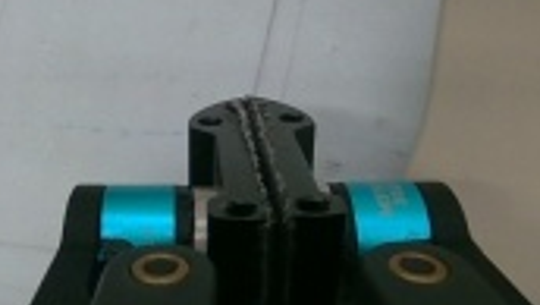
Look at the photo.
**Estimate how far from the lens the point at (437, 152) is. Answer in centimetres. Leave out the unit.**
10.1

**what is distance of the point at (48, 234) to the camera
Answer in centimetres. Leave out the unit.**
12.7

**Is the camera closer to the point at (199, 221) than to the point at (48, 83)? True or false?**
True.

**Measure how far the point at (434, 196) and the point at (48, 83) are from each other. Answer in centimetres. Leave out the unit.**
8.8

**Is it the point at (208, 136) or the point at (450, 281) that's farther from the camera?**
point at (208, 136)

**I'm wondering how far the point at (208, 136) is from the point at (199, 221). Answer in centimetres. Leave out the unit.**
1.6

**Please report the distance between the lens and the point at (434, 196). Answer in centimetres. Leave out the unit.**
8.3

